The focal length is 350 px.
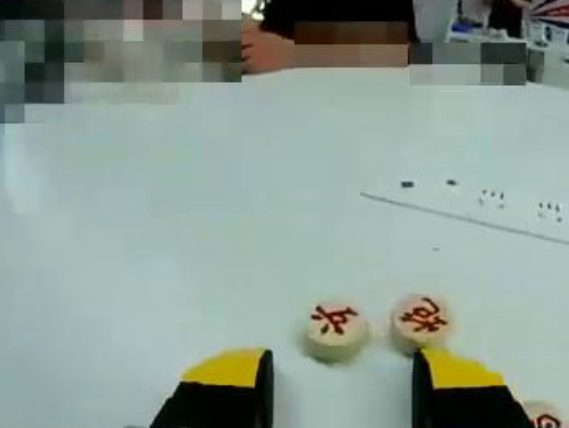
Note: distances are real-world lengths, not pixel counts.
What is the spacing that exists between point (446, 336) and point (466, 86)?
1.723 feet

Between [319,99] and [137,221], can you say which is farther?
[319,99]

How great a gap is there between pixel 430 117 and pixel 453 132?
5.3 cm

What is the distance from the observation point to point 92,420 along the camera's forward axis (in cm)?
10.5

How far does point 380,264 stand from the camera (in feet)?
0.555

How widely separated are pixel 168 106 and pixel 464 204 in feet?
1.629

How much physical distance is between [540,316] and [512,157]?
0.189m

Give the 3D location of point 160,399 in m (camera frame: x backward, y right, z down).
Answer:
(-0.116, -0.051, 0.072)

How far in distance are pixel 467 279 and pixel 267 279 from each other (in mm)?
99

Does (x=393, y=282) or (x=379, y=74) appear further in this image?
(x=379, y=74)

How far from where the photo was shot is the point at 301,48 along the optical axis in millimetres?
703

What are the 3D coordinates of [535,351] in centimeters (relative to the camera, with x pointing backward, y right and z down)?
(-10.5, 9.8, 5.9)

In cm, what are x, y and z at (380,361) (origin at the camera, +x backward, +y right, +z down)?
(-12.1, 3.5, 5.7)

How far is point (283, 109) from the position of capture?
43.5 centimetres

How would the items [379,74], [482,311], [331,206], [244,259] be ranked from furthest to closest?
[379,74]
[331,206]
[244,259]
[482,311]

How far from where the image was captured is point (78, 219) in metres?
0.242

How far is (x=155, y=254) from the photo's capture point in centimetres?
19.7

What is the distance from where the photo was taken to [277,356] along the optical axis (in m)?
0.131

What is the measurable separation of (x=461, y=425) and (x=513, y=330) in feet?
0.251

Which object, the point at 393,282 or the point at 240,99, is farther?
the point at 240,99

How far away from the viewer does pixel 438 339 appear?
115 mm

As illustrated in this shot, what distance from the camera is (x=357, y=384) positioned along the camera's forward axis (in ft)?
0.375

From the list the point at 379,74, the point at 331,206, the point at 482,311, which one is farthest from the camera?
the point at 379,74
